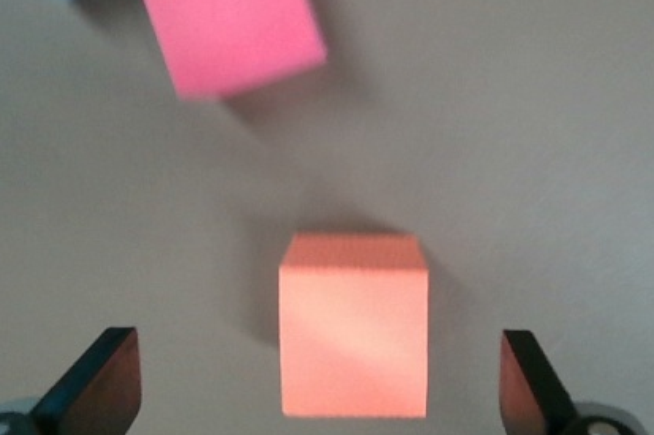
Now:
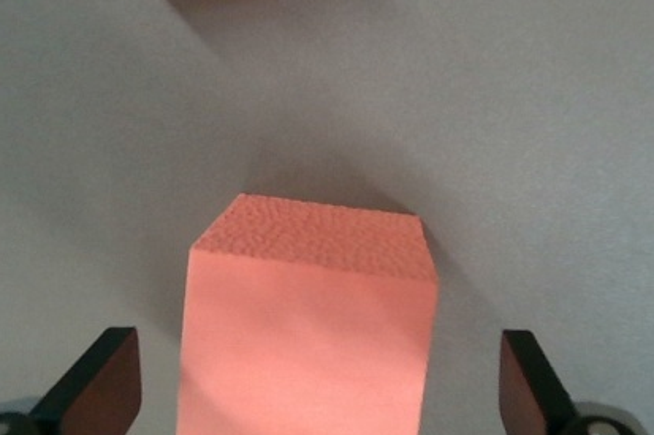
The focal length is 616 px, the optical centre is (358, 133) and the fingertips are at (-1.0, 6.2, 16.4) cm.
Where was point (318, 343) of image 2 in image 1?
[361, 318]
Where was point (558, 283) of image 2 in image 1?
[531, 280]
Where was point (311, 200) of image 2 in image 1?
[341, 231]
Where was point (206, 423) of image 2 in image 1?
[300, 375]
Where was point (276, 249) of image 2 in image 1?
[329, 264]
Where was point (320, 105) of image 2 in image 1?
[339, 169]
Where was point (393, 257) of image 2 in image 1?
[399, 262]
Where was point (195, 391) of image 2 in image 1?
[291, 356]
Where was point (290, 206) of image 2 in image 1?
[330, 237]
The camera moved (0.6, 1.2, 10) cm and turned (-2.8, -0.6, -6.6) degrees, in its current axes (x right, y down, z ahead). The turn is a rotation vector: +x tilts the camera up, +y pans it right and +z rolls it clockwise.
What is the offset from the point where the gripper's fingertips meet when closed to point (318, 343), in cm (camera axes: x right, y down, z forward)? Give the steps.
In image 1: (361, 318)
Lens distortion: small
Corrected for the turn = (361, 318) rotated by (2.8, 0.6, 6.6) degrees = (348, 285)
Disparity in y = 285 − 343 = -58 px
Pixels from centre = 285 − 133 = 152 px
Depth = (focal length × move down − pixels from centre × move ahead) / disparity = (616 × 1.2 − 152 × 10) / (-58) = (739.2 − 1520) / (-58) = -780.8 / (-58) = 13.5 cm
Right of the camera = (x − centre x) × depth / focal length = (318 − 358) × 13.5 / 616 = -0.9 cm
Down from the camera = (y − centre y) × depth / focal length = (343 − 133) × 13.5 / 616 = 4.6 cm
Offset = (right, down, depth) − fingertips = (-0.9, 4.6, 13.5) − (-1.0, 6.2, 16.4) = (0.1, -1.6, -2.9) cm
Between the fingers? no
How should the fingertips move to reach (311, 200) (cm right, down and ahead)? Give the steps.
In image 1: (341, 231)
Lens distortion: small
Corrected for the turn = (341, 231) rotated by (2.8, 0.6, 6.6) degrees = (338, 198)
Disparity in x = 338 − 311 = 27 px
Pixels from centre = 338 − 358 = -20 px
Depth = (focal length × move right − pixels from centre × move ahead) / disparity = (616 × 0.6 − (-20) × 10) / 27 = (369.6 − (-200)) / 27 = 569.6 / 27 = 21.1 cm
Right of the camera = (x − centre x) × depth / focal length = (311 − 358) × 21.1 / 616 = -1.6 cm
Down from the camera = (y − centre y) × depth / focal length = (200 − 133) × 21.1 / 616 = 2.3 cm
Offset = (right, down, depth) − fingertips = (-1.6, 2.3, 21.1) − (-1.0, 6.2, 16.4) = (-0.6, -3.9, 4.7) cm
Between the fingers? no
